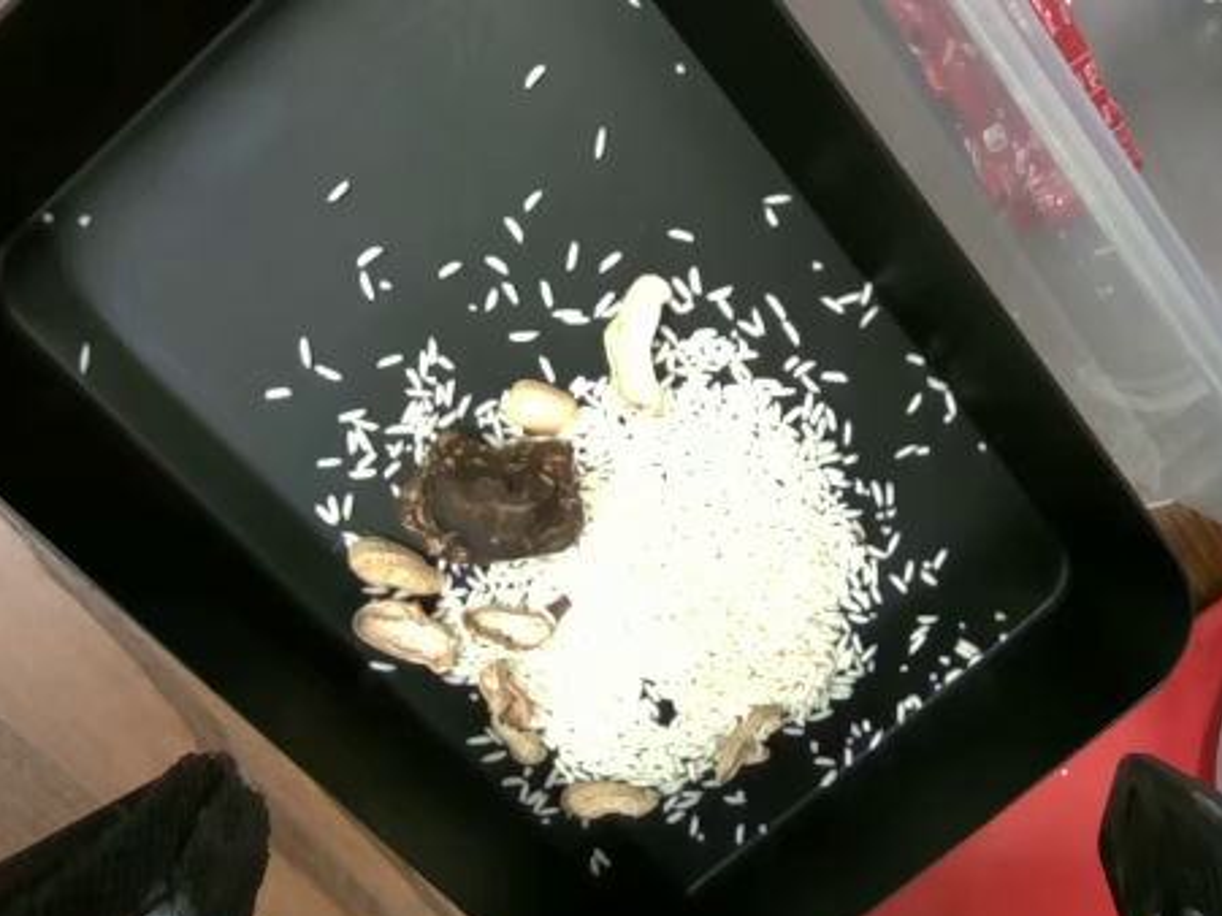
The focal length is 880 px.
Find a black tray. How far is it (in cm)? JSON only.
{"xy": [169, 486], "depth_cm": 21.8}
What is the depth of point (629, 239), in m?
0.216
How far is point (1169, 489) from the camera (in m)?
0.231
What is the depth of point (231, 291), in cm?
21.0
